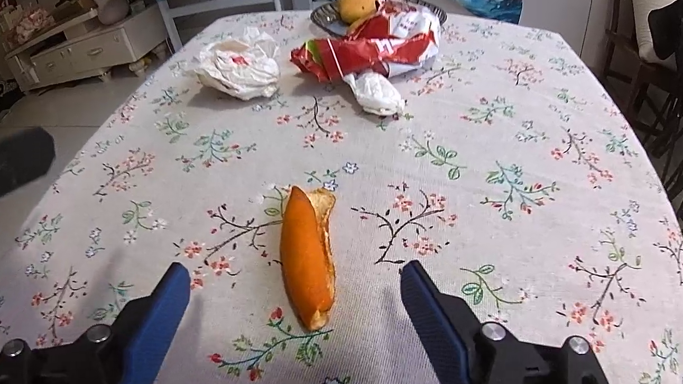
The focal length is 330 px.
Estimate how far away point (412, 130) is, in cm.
20.6
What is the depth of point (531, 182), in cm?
15.7
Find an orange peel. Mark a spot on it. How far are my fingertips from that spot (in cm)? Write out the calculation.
Where the fingertips would meet: pixel (297, 273), depth ≈ 12.9 cm
Orange peel: pixel (308, 257), depth ≈ 13.5 cm
Ahead = object depth - fingertip depth = 13.5 - 12.9 = 0.6 cm
Right of the fingertips ≈ 0.5 cm
Down from the fingertips ≈ -0.5 cm
Total distance = √(ahead² + right² + down²) = √(0.6² + 0.5² + (-0.5)²) = 0.9 cm
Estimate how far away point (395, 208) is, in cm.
16.6
